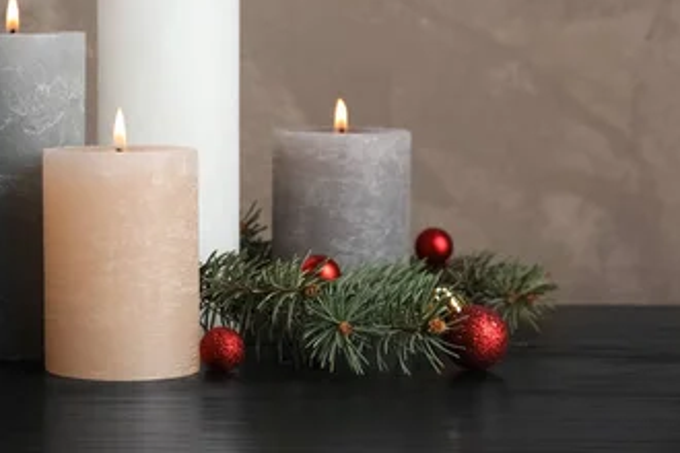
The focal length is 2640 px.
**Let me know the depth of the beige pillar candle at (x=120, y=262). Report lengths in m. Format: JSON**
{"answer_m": 1.20}

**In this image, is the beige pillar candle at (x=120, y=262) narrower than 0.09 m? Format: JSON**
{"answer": true}

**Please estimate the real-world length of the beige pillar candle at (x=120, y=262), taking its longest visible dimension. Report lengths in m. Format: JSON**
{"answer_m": 0.12}

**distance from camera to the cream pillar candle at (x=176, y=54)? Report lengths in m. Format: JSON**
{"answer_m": 1.29}

